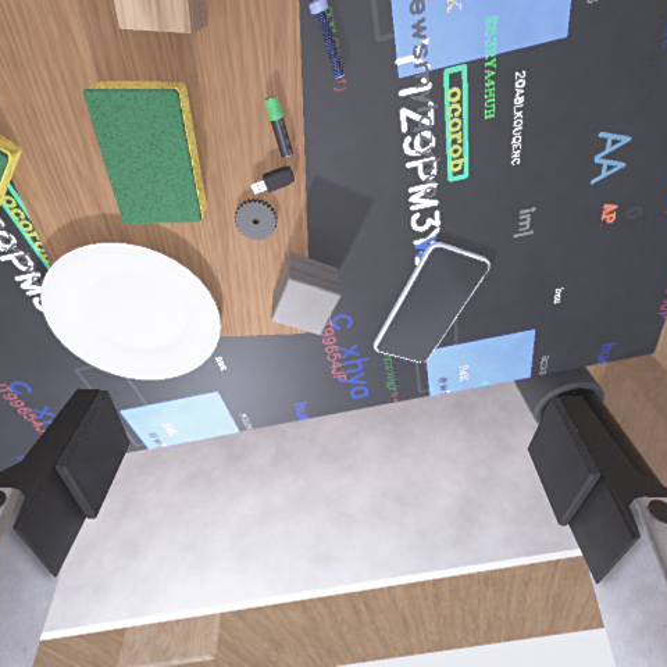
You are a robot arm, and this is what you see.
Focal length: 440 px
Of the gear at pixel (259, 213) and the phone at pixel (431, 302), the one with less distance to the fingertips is the gear.
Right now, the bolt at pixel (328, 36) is 31cm from the gripper tips.
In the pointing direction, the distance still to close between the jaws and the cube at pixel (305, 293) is 26cm.
